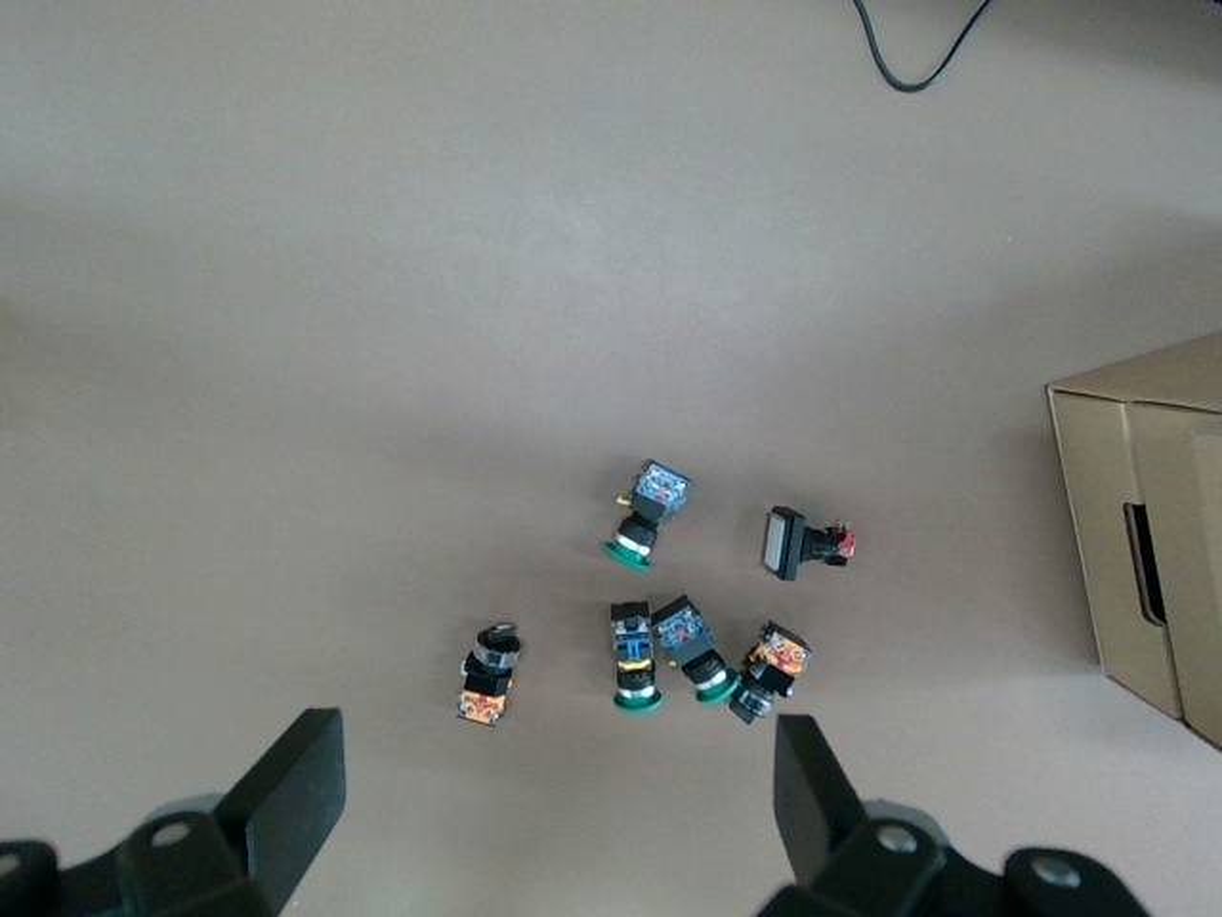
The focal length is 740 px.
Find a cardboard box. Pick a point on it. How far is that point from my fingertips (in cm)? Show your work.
Where the fingertips would meet: at (566, 730), depth ~ 16.4 cm
Cardboard box: at (1138, 421), depth ~ 46.1 cm
Ahead = object depth - fingertip depth = 46.1 - 16.4 = 29.7 cm
Right of the fingertips ~ 34.1 cm
Down from the fingertips ~ -8.5 cm
Distance = sqrt(ahead**2 + right**2 + down**2) = sqrt(29.7**2 + 34.1**2 + (-8.5)**2) = 46.0 cm
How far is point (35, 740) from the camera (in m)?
0.60
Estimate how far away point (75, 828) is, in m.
0.61
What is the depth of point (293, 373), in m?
0.55
